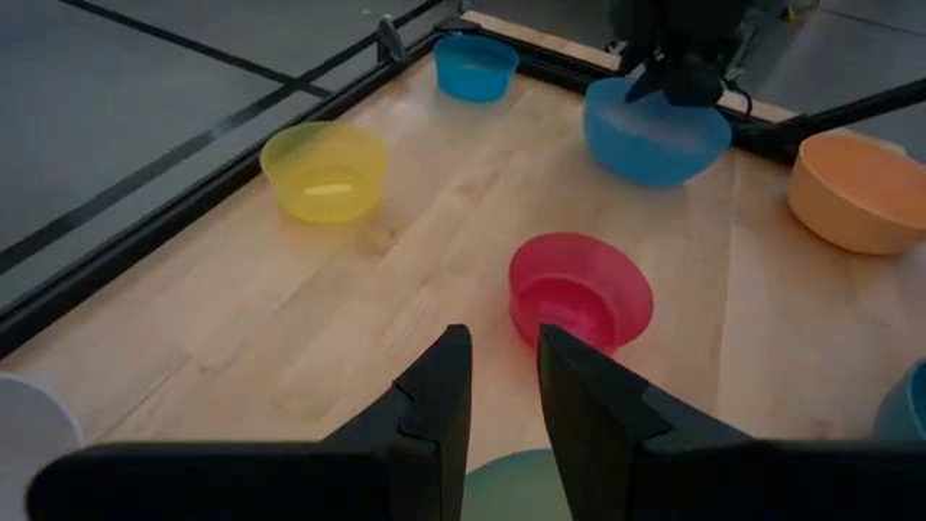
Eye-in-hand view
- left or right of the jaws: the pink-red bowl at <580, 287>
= right
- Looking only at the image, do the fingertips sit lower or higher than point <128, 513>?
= higher
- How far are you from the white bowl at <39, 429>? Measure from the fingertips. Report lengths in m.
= 0.30
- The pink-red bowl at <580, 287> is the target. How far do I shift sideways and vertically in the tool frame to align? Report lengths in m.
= 0.09 to the right, 0.11 down
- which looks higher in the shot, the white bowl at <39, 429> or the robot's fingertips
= the robot's fingertips
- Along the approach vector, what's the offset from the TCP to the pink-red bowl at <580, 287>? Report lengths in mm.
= 305
